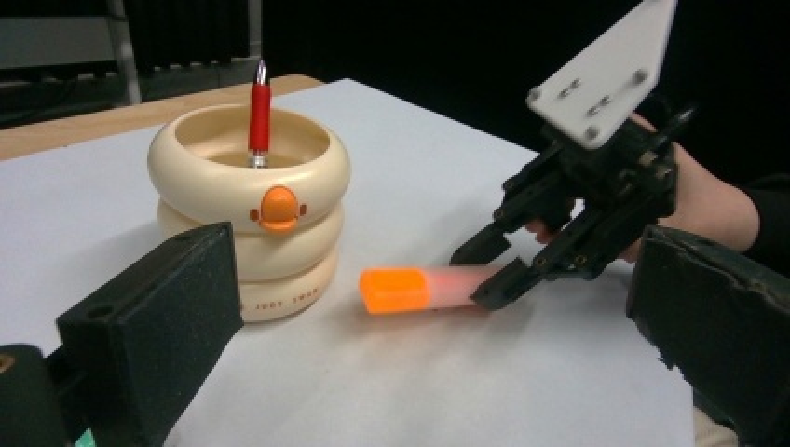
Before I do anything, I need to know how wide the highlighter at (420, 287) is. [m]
0.024 meters
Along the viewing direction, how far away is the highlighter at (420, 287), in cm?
23.6 centimeters
